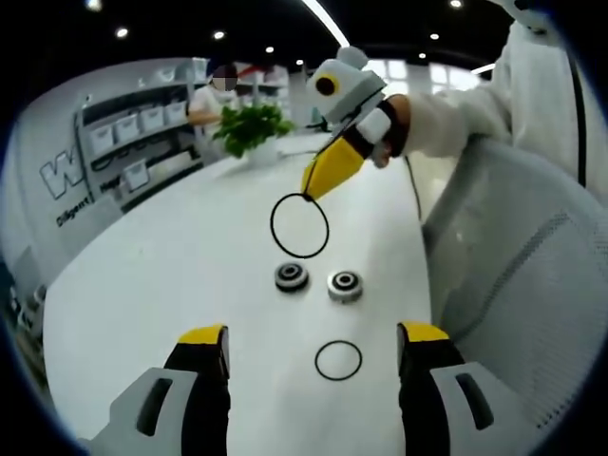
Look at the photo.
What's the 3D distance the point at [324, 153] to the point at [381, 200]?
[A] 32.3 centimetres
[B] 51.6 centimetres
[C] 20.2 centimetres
A
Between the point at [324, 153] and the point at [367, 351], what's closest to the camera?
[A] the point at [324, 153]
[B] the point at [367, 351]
A
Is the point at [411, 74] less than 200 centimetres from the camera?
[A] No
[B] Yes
A
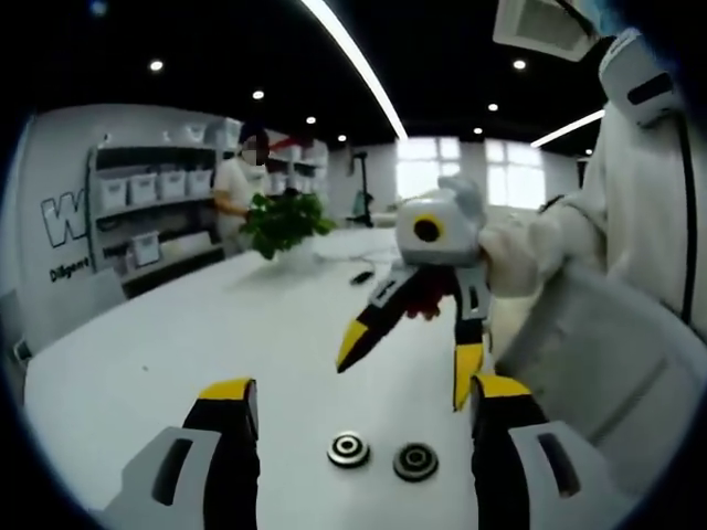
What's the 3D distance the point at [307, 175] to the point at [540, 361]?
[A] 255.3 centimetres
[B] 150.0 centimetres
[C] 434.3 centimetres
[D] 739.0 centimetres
C
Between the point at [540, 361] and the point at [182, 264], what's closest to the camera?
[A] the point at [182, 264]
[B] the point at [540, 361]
B
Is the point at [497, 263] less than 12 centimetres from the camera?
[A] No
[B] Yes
A
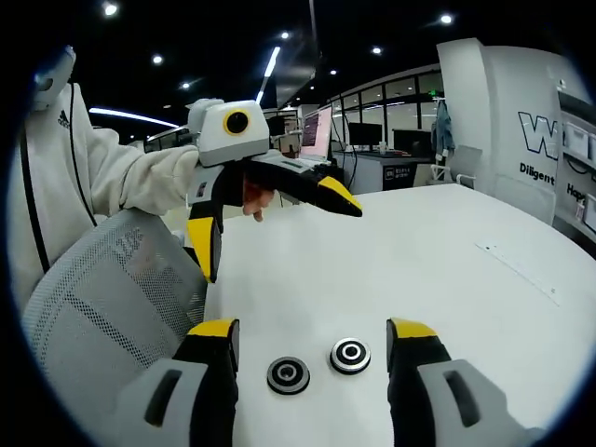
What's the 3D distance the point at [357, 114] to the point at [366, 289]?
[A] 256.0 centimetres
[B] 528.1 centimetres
B
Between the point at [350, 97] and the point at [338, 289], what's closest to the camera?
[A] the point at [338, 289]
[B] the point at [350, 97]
A
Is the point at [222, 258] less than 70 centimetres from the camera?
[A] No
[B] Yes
B
